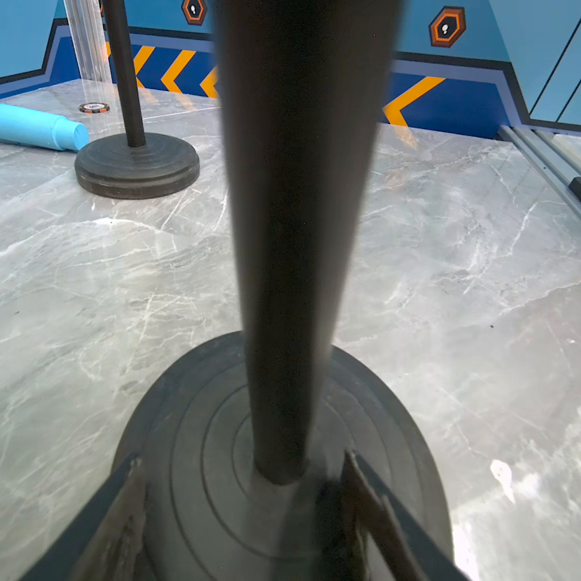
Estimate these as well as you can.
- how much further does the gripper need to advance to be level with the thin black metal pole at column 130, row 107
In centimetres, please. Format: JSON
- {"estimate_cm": 25.1}
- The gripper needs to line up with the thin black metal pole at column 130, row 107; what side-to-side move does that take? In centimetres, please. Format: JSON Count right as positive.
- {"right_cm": -9.8}
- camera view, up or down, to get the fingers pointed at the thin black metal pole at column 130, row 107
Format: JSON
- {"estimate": "up"}
